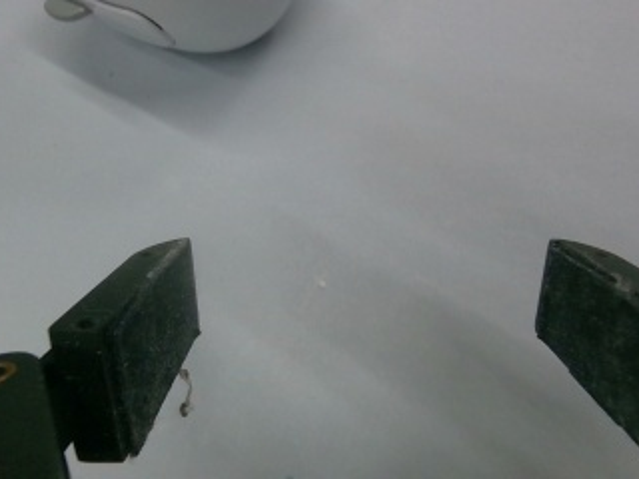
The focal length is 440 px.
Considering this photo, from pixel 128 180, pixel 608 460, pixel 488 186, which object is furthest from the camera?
pixel 128 180

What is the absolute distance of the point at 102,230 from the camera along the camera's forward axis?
16.4cm

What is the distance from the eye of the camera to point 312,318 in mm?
136

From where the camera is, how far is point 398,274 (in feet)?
0.448

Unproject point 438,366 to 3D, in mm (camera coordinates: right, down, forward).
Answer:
(34, 36, 123)

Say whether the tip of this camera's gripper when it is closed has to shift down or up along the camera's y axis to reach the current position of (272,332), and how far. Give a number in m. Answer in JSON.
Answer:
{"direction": "down", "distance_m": 0.023}

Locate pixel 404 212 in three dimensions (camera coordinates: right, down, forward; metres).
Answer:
(0.029, -0.009, 0.145)

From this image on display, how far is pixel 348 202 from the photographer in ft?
0.493

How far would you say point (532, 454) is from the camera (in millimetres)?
111

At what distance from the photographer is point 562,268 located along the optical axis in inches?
3.30

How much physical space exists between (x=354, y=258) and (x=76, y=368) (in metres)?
0.091

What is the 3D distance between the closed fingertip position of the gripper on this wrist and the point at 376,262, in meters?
0.028

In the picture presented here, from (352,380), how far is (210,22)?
0.129 meters

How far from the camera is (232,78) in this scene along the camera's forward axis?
0.608 ft

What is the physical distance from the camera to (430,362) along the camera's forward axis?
12.4 centimetres

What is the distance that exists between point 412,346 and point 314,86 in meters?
0.109

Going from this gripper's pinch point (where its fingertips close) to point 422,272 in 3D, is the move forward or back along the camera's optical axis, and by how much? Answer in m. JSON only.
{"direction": "forward", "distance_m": 0.024}

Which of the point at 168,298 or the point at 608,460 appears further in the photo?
the point at 608,460

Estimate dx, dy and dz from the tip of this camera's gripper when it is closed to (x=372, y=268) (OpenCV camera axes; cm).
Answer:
(0.5, 0.3, 2.7)

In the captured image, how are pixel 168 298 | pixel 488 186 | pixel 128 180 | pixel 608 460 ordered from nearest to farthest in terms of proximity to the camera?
pixel 168 298 → pixel 608 460 → pixel 488 186 → pixel 128 180

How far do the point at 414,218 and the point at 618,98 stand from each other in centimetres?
8.5

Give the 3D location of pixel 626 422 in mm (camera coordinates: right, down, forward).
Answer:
(51, 30, 70)

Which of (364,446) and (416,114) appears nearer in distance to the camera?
(364,446)

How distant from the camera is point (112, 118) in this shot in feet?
0.616

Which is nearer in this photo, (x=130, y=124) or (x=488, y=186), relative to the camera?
(x=488, y=186)

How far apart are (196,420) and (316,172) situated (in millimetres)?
90
